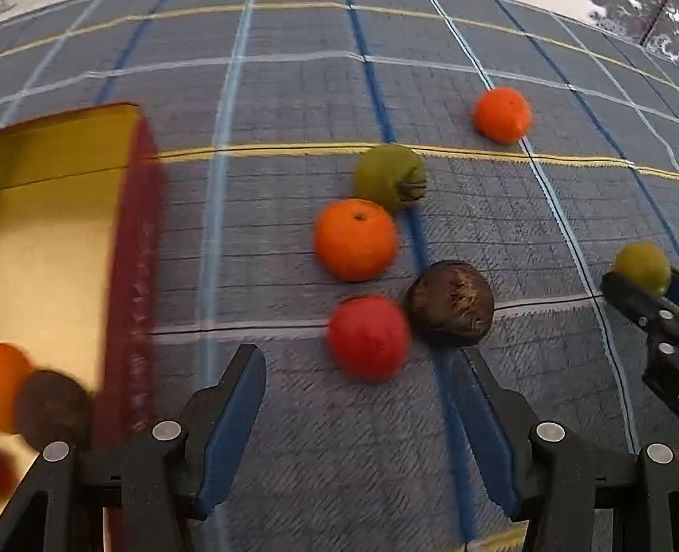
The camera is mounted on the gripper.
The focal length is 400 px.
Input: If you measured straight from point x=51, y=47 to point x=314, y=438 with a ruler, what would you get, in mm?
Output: 431 millimetres
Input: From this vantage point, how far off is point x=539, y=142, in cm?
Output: 25.5 centimetres
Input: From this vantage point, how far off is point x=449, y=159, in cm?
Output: 23.2 centimetres
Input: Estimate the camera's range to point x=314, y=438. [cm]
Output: 15.0 centimetres
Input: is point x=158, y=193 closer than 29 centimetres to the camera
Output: Yes
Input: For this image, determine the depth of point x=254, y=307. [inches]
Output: 6.9 inches
